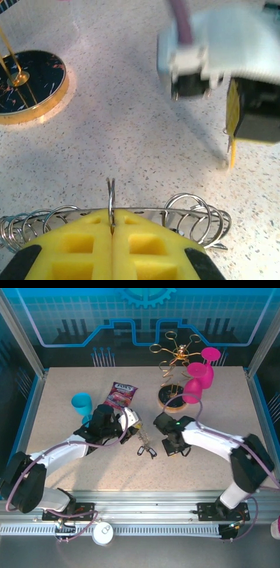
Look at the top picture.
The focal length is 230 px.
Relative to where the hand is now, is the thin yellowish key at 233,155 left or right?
Right
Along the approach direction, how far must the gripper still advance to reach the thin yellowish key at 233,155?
15.1 cm
